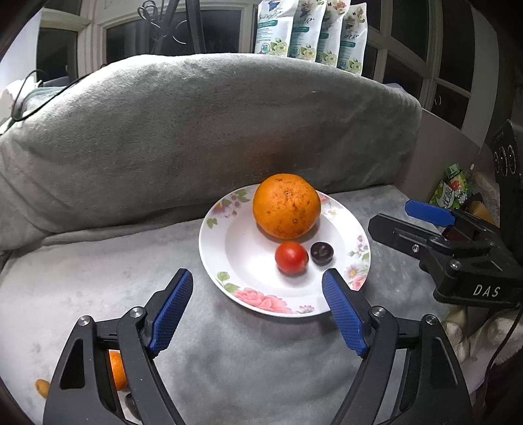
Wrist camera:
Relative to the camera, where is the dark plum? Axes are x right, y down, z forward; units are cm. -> (6.7, 3.5, 19.7)
